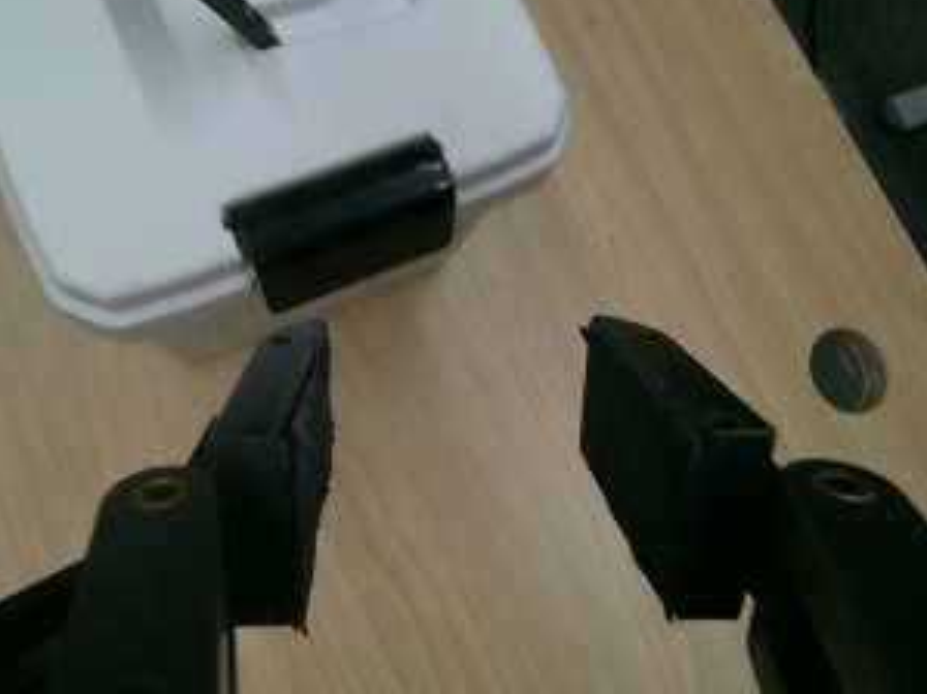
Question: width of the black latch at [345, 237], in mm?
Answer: about 37 millimetres

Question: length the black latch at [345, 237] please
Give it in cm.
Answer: about 6.8 centimetres

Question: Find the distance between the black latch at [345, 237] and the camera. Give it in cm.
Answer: about 20.3 centimetres

